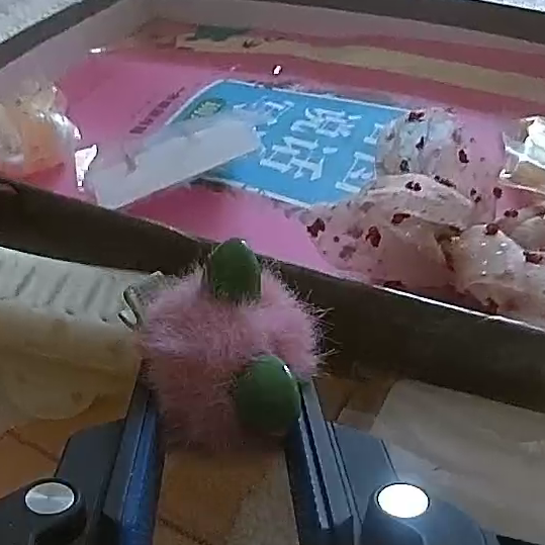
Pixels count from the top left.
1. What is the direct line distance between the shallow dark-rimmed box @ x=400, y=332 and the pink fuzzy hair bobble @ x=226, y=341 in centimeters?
About 5.4 cm.
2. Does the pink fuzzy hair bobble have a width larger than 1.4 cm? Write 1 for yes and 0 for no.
1
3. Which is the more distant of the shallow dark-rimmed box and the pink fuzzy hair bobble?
The shallow dark-rimmed box.
